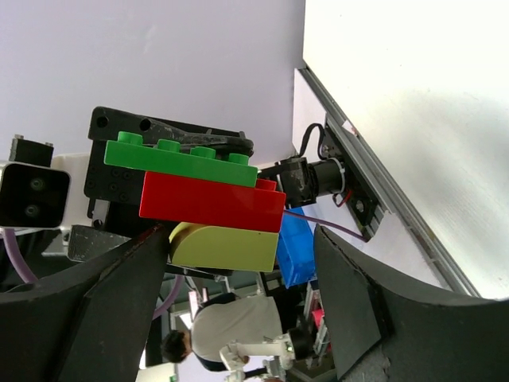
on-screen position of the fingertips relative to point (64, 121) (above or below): Below.
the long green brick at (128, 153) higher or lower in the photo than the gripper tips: Higher.
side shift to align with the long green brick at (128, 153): 0.044 metres to the left.
